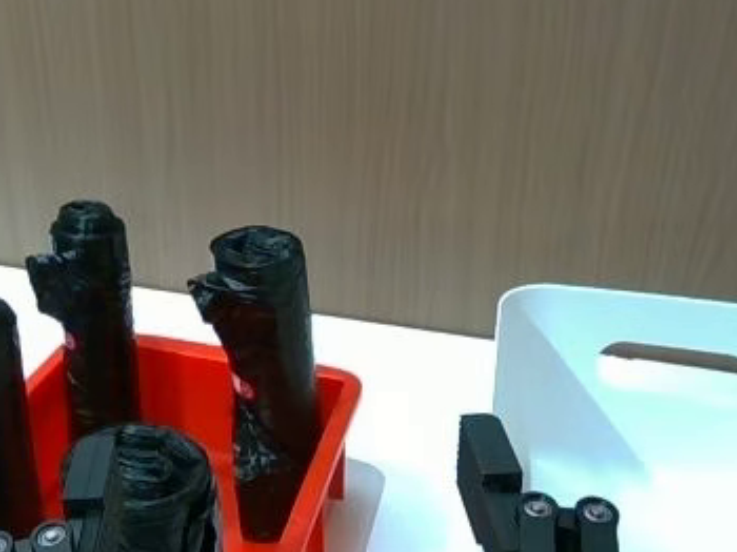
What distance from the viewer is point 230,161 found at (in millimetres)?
628

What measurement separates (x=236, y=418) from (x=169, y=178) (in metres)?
0.278

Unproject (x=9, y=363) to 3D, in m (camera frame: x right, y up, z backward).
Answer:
(-0.147, -0.036, -0.329)

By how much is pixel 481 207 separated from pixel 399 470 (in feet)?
0.656

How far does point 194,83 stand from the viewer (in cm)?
60.6

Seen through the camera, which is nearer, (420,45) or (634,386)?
(634,386)

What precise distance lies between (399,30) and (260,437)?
293 millimetres

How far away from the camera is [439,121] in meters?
0.583

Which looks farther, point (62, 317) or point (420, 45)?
point (420, 45)

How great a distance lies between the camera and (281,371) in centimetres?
40.8

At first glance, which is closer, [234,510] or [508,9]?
[234,510]

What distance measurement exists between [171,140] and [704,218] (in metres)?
0.385

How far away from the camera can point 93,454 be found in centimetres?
15.2

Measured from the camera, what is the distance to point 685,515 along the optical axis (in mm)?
487

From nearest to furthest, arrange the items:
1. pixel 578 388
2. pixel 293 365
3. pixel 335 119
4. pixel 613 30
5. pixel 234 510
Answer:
pixel 293 365 < pixel 234 510 < pixel 578 388 < pixel 613 30 < pixel 335 119

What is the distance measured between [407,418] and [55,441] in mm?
223

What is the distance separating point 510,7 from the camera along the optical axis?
21.24 inches

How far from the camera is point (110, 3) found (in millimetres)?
590

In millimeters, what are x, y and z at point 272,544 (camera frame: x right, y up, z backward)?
(-51, -139, -442)

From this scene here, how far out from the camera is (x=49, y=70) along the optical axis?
624 mm

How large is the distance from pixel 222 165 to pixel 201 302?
0.266m

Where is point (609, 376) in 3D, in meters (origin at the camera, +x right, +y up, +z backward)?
(0.133, -0.054, -0.488)

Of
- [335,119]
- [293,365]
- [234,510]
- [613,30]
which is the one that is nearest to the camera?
[293,365]
